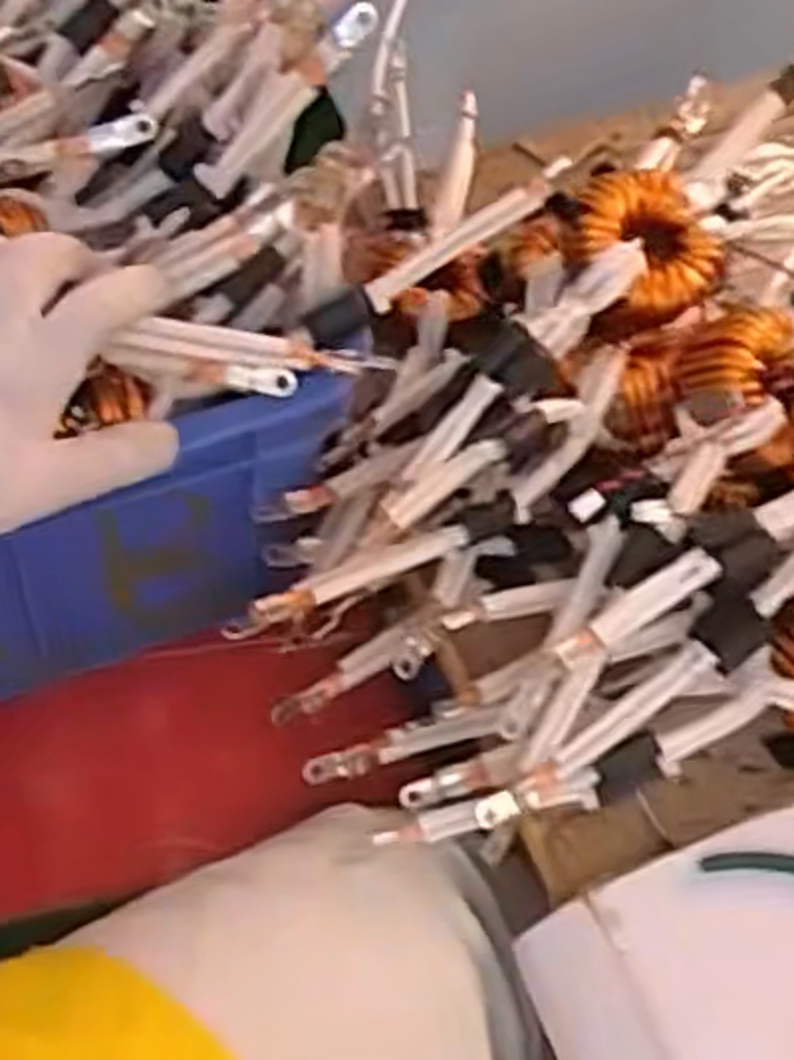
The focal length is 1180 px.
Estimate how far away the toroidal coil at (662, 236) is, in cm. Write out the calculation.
Edge pixels: (612, 171), (670, 321)
True span ≈ 8.3 cm
Span in the image = √((670 − 612)² + (321 − 171)²) = 161 px
Depth = focal length × true span / span in the image = 1180 × 8.3 / 161 = 60.8 cm
